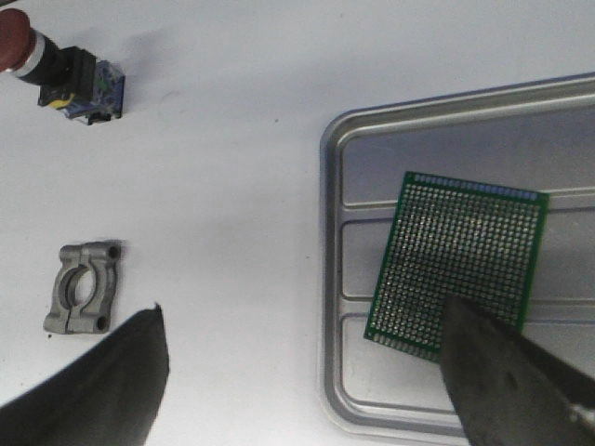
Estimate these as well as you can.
The green perforated circuit board at x=463, y=239 sideways from the fingers: how far? A rough figure will do. Don't use digits.
Answer: Right by seven centimetres
The silver-grey tray at x=525, y=137 sideways from the fingers: how far? A rough figure will do. Don't use digits.
Answer: Right by ten centimetres
find the forward offset of the silver-grey tray at x=525, y=137 from the fingertips along the gripper's axis
A rough figure will do. Don't use digits.
Answer: Ten centimetres
Tell me the along-axis distance from the gripper's tips to the green perforated circuit board at x=463, y=239. A rough figure will do. Don't use digits.
Answer: Nine centimetres
